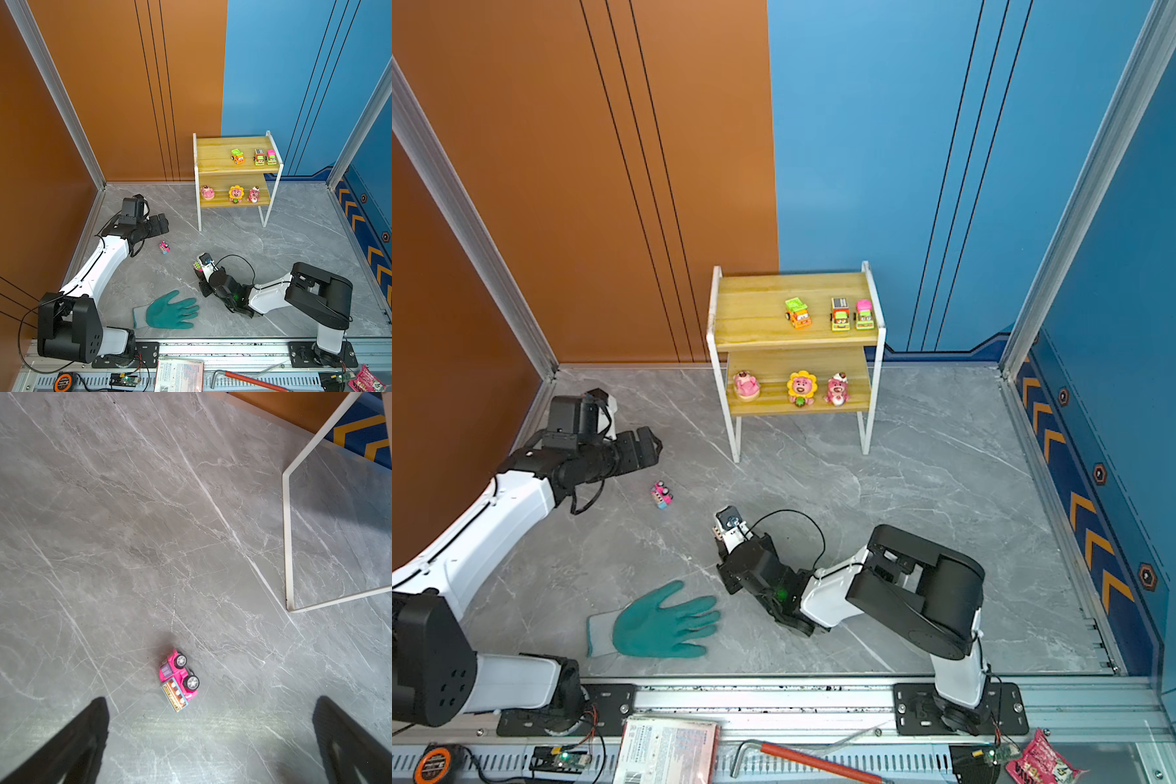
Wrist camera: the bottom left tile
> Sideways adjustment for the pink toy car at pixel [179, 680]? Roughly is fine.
left: 3 centimeters
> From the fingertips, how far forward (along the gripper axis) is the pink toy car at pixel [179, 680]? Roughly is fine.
approximately 9 centimeters
